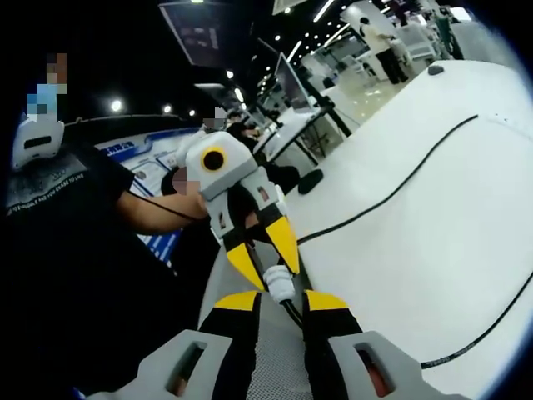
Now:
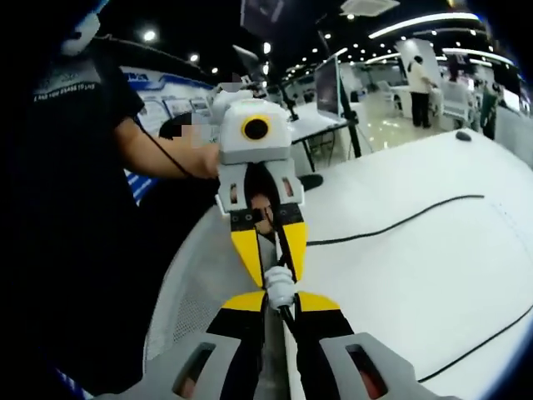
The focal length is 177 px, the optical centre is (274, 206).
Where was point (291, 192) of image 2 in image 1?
[267, 196]
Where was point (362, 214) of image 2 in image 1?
[367, 189]
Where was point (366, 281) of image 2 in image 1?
[389, 252]
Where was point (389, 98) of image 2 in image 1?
[360, 70]
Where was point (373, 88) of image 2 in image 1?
[342, 67]
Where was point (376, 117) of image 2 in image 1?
[357, 92]
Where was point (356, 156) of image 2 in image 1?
[347, 136]
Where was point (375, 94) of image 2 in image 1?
[346, 72]
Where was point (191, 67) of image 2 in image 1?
[169, 119]
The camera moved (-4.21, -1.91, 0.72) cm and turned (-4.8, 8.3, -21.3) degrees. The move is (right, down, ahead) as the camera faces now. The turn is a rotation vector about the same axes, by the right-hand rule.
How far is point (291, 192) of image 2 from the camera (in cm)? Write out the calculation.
Same point in image 1: (267, 196)
Lens distortion: small
Corrected for the turn = (267, 196) rotated by (4.8, -8.3, 21.3) degrees = (248, 174)
Disparity in x = 248 - 291 = -43 px
Pixels from centre = 248 - 274 = -26 px
Depth = (focal length * move right - pixels from centre * move ahead) / disparity = (177 * (-4.21) - (-26) * 0.72) / (-43) = (-745.17 - (-18.72)) / (-43) = -726.45 / (-43) = 16.9 cm
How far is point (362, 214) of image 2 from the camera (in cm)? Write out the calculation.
Same point in image 1: (367, 189)
Lens distortion: too large to triangulate
Depth ≈ 37.3 cm
